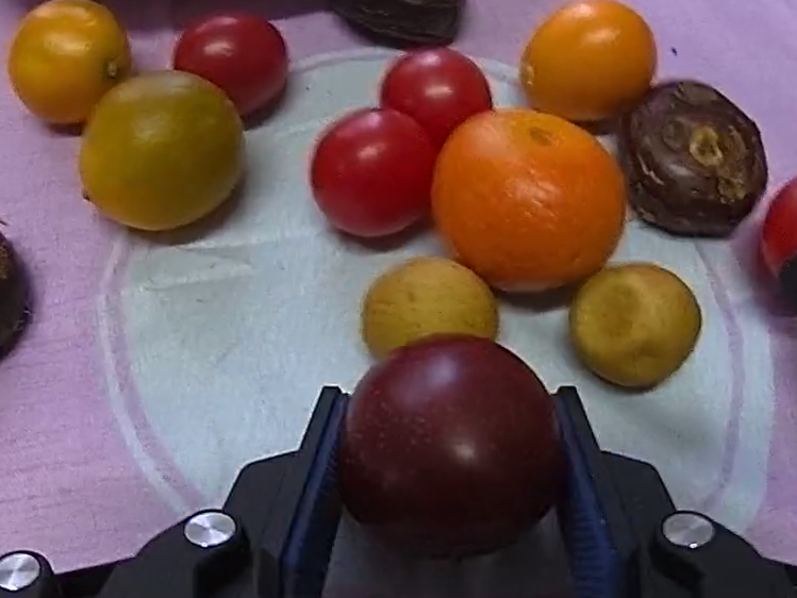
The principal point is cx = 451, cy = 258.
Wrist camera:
Query: What is the position of the dark purple plum in inches, measured from the camera along the axes x forward, y left, z up?
Result: 3.6, 0.0, -1.1
